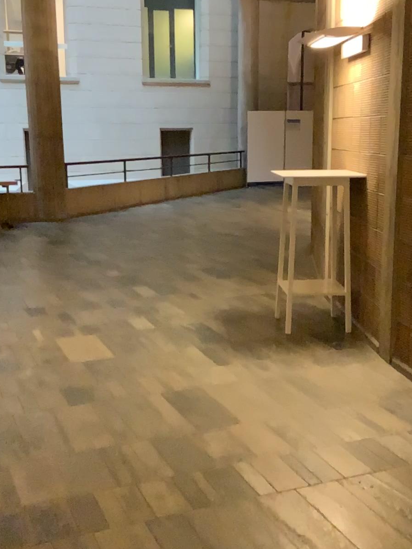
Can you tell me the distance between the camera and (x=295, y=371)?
456 centimetres

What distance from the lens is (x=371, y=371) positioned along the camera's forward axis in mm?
4565

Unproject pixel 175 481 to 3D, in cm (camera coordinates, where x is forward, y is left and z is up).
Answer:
(316, 13, -89)

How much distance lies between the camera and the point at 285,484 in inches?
123

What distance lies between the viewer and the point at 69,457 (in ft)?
11.1

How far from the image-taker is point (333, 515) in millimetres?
2864

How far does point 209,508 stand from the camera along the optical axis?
293cm

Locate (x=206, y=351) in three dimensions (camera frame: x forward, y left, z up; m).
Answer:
(4.95, 0.00, -0.52)

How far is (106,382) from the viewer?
4.39 metres

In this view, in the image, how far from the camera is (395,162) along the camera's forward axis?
4.53 metres

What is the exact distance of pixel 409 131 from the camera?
4.33m

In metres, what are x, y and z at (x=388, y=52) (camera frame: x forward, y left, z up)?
(4.50, -1.12, 1.37)
